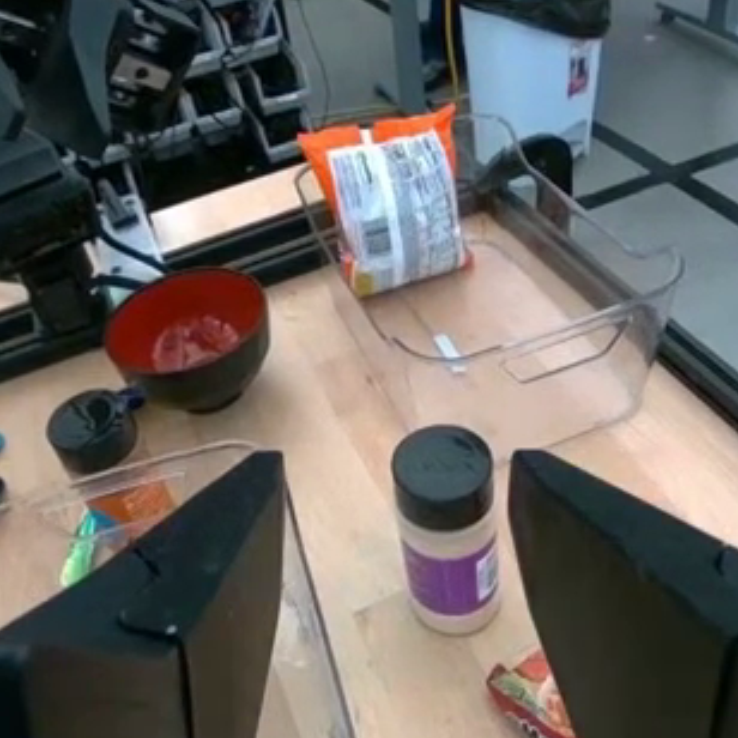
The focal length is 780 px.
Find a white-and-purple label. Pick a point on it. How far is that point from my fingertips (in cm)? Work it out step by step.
Where the fingertips would meet: at (395, 479), depth ≈ 10.9 cm
White-and-purple label: at (451, 583), depth ≈ 36.3 cm
Ahead = object depth − fingertip depth = 36.3 − 10.9 = 25.4 cm
Right of the fingertips ≈ 5.1 cm
Down from the fingertips ≈ 9.3 cm
Distance = √(ahead² + right² + down²) = √(25.4² + 5.1² + 9.3²) = 27.5 cm
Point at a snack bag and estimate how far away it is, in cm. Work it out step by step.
Location: (382, 166)
Edges: (376, 124), (408, 281)
Apparent size = √((408 − 376)² + (281 − 124)²) = 160 px
Physical size ≈ 11.9 cm
Depth = focal length × physical size / apparent size = 780 × 11.9 / 160 = 58.0 cm
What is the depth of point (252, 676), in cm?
8.2
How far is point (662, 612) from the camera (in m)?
0.066
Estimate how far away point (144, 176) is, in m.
2.253
